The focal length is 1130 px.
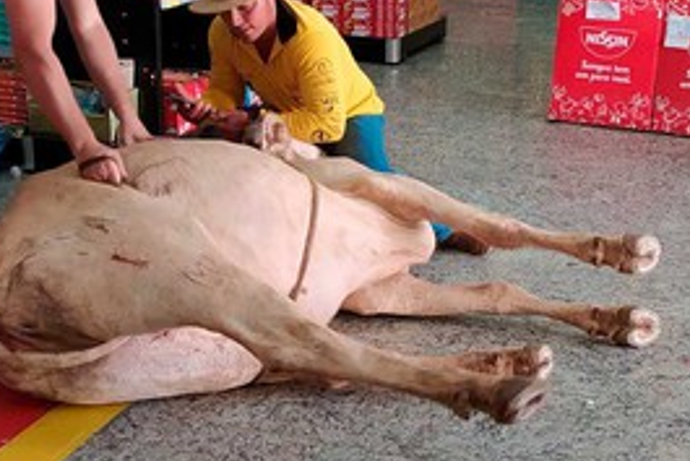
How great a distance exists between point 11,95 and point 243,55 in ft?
4.79

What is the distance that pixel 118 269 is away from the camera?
259cm

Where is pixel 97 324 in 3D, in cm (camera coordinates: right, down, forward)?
(-56, 21, 262)

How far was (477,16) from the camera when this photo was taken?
890 cm

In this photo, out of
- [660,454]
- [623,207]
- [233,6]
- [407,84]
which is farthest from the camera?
[407,84]

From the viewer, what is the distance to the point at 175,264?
8.40 ft

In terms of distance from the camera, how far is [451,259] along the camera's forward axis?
13.4 ft

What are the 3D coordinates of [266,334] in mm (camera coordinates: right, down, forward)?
(-169, 226, 2492)

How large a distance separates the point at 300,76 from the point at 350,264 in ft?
2.72

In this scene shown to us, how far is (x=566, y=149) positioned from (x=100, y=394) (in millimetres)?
3051

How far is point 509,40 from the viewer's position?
798cm

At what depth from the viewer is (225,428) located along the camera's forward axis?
2.87 m

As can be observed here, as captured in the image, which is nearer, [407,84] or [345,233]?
[345,233]

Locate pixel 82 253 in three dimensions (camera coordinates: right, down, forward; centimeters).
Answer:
(-60, 5, 262)

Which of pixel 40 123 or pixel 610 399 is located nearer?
pixel 610 399

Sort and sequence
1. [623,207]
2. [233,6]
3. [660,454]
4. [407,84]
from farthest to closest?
[407,84], [623,207], [233,6], [660,454]

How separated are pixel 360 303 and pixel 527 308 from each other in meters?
0.51

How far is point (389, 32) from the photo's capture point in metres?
7.04

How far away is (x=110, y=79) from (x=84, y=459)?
4.29 ft

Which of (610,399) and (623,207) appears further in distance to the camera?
(623,207)

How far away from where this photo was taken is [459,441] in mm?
2803

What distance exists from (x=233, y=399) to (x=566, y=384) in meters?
0.90

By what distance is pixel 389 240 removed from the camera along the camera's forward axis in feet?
10.8
